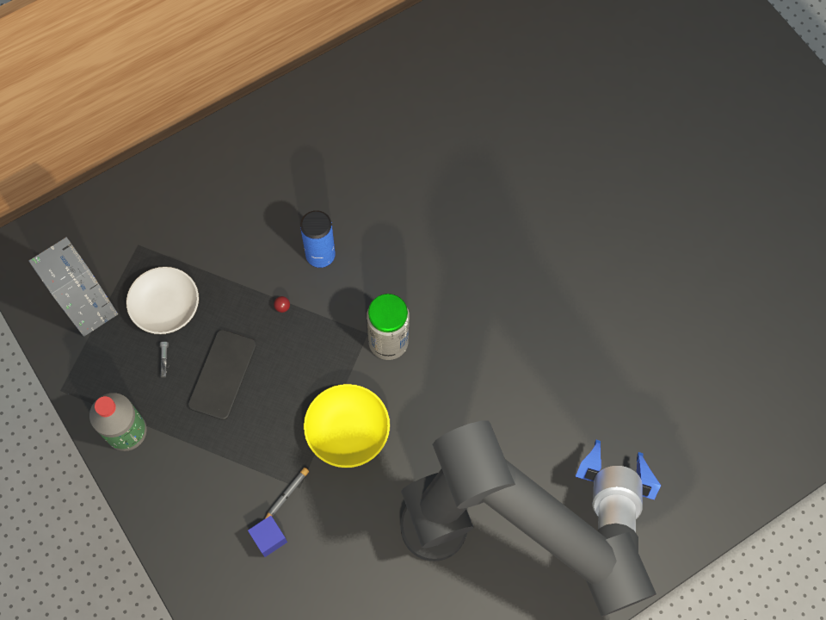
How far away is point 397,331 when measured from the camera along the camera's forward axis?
6.177 feet

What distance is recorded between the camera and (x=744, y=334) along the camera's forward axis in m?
2.034

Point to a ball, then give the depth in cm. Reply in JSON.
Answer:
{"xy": [281, 304], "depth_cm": 201.0}

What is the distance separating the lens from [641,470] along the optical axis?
71.01 inches

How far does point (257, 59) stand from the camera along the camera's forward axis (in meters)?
2.191

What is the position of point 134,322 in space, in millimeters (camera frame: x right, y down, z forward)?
(-482, 22, 1994)

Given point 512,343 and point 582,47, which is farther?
point 582,47

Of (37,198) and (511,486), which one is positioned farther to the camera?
(37,198)

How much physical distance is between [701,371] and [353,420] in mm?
612

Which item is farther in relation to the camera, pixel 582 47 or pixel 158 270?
pixel 582 47

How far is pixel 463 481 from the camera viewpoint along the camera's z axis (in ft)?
4.918

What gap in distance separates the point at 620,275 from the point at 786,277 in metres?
0.300

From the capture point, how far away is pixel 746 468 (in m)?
1.949

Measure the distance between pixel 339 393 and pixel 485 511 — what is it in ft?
1.037

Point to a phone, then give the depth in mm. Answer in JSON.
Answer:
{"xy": [222, 375], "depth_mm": 1984}

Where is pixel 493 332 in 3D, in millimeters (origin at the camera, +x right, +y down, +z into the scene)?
(142, 40, 2028)

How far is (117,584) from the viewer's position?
2.700 meters

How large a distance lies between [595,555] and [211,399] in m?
0.738

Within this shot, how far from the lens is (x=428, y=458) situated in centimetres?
194.7
